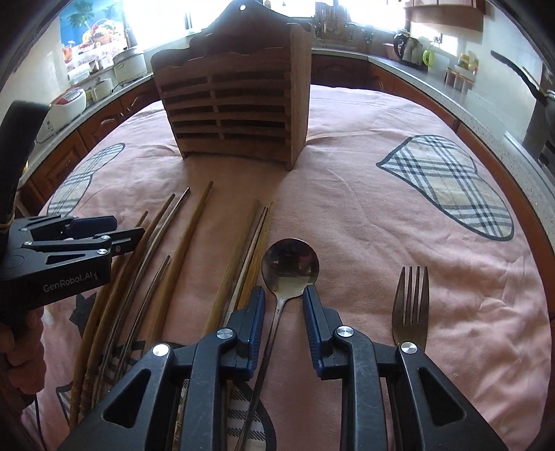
**Question:** Need the farther of the surface at [347, 185] and the surface at [226, 238] from the camera.
A: the surface at [226, 238] B: the surface at [347, 185]
**Answer:** B

**Question:** Estimate the camera's range to the surface at [277, 287].
A: 17.5 cm B: 5.3 cm C: 11.7 cm D: 7.9 cm
**Answer:** C

**Question:** Depth estimate for the surface at [373, 76], please.
A: 121.8 cm B: 75.7 cm
**Answer:** B

**Question:** What is the depth separation between the surface at [341, 348] and the surface at [208, 293], the farther of the two?
A: 2.3 cm B: 4.7 cm
**Answer:** B

**Question:** Could you work out the distance between the surface at [373, 76] and the surface at [277, 287]?
A: 234.9 cm B: 113.6 cm
**Answer:** B

**Question:** Estimate, in the real 3D scene, the distance from the surface at [208, 293] to the surface at [294, 413].
A: 5.6 cm B: 3.8 cm C: 12.2 cm D: 8.3 cm
**Answer:** D

**Question:** In this picture, how far from the camera is the surface at [294, 413]?
A: 25.1 cm B: 4.3 cm C: 7.8 cm D: 14.0 cm
**Answer:** C

**Question:** Any idea how far the surface at [341, 348] is from the surface at [226, 238]?
A: 10.1 cm B: 21.0 cm
**Answer:** A

